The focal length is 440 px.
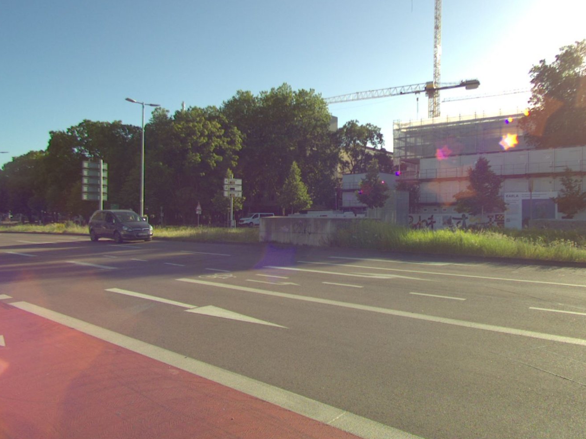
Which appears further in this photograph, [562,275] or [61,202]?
[61,202]

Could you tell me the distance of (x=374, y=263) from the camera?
1245 centimetres

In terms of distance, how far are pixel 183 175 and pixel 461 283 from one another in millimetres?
64308

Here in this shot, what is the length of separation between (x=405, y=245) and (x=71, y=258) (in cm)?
1155

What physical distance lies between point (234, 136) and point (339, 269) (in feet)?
194

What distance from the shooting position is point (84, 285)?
9.60 m

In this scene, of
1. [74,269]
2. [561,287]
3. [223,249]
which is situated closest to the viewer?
[561,287]

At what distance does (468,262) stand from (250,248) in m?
9.17

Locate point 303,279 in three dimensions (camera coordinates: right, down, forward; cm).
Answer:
(25, 129, 995)

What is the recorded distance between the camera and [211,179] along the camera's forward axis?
63675 millimetres

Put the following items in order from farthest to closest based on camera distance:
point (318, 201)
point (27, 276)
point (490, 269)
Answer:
point (318, 201) → point (27, 276) → point (490, 269)

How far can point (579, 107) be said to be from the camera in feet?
162

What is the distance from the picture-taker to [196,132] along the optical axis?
6214cm

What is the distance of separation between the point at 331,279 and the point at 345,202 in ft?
212

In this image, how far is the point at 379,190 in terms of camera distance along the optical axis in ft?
115

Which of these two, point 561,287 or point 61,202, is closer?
point 561,287

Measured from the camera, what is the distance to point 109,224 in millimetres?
22988

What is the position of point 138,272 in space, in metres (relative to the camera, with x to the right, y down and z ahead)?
(-4.01, 1.33, 11.76)

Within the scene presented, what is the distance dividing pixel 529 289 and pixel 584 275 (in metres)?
2.32

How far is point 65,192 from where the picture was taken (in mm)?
81729

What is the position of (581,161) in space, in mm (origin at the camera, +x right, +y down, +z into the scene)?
(28365, -5548, 41904)

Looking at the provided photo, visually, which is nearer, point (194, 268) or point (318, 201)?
point (194, 268)

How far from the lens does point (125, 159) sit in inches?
3032
